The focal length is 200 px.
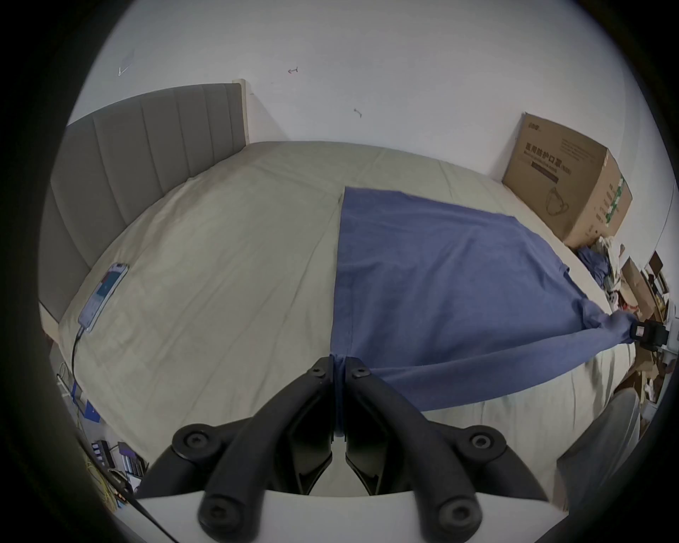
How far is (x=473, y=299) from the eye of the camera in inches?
8.90

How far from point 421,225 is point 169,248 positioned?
0.448 m

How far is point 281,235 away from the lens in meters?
0.307

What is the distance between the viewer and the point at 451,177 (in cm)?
65.3

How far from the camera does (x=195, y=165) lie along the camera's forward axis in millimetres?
543

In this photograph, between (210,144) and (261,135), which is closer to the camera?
(210,144)

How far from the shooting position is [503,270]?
0.270 metres

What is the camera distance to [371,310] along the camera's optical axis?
0.704 feet

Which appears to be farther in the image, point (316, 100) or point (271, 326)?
point (316, 100)

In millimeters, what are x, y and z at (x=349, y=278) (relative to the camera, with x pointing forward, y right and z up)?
(248, 12, -8)

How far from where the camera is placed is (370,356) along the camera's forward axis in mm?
179

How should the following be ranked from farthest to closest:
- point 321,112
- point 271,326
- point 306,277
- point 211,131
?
point 321,112
point 211,131
point 306,277
point 271,326

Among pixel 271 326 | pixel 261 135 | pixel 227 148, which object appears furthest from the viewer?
pixel 261 135

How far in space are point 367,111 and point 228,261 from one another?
0.969 m

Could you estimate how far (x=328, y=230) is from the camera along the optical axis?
12.73 inches

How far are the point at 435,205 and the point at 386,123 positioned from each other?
2.420 feet

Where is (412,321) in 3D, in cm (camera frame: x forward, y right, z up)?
(20.4, 7.8, -5.4)

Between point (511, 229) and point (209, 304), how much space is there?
61.5cm

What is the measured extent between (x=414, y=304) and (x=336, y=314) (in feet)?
0.295

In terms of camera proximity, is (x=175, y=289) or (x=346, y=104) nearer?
(x=175, y=289)

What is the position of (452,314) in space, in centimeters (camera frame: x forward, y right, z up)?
(21.1, 13.4, -5.0)

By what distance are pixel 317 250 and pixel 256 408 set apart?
21.7 cm

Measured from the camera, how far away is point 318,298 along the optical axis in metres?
0.230
